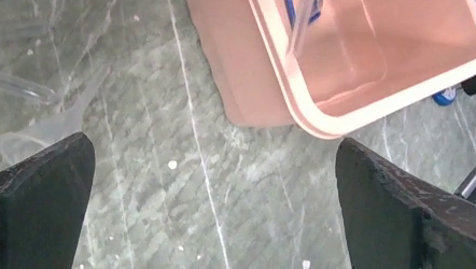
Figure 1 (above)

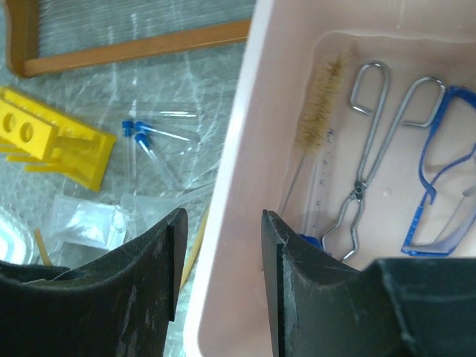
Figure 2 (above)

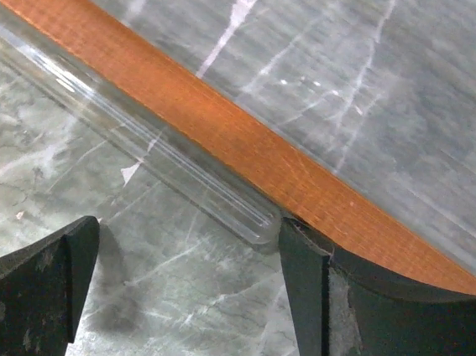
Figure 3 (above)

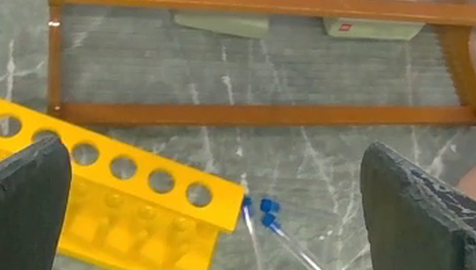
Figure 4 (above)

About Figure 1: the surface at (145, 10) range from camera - 404mm
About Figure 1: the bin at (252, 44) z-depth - 314mm
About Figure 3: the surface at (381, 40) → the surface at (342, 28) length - 17mm
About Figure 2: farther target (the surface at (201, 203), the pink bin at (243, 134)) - the surface at (201, 203)
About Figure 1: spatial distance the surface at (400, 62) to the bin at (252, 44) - 202mm
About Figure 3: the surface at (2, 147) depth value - 146mm
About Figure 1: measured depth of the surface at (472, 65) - 373mm
